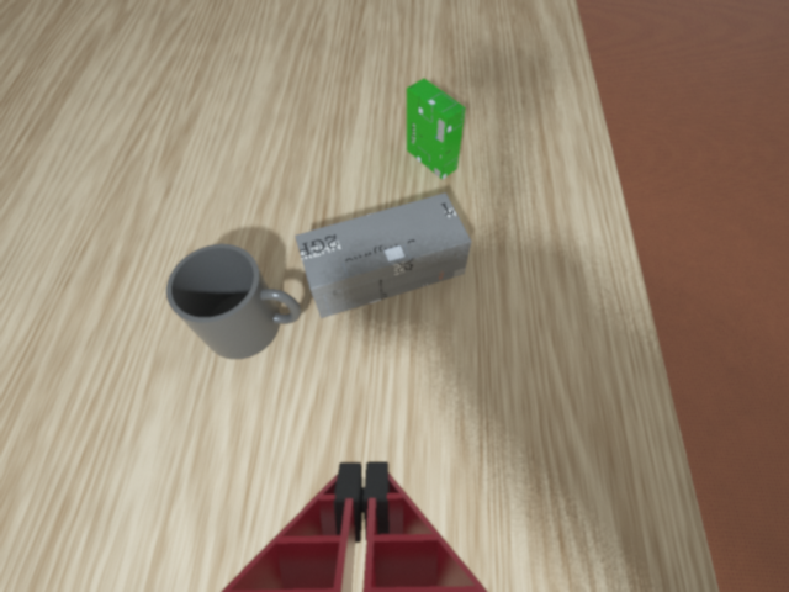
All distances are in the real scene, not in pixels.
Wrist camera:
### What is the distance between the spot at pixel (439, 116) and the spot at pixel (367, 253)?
approximately 18 cm

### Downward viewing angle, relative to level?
approximately 61°

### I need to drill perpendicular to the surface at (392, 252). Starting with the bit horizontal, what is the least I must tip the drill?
approximately 90°

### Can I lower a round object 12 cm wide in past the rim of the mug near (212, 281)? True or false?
false

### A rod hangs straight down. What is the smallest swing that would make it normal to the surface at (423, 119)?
approximately 90°

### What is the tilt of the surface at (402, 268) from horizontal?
approximately 89°

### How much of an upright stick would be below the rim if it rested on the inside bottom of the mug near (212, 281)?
approximately 8 cm

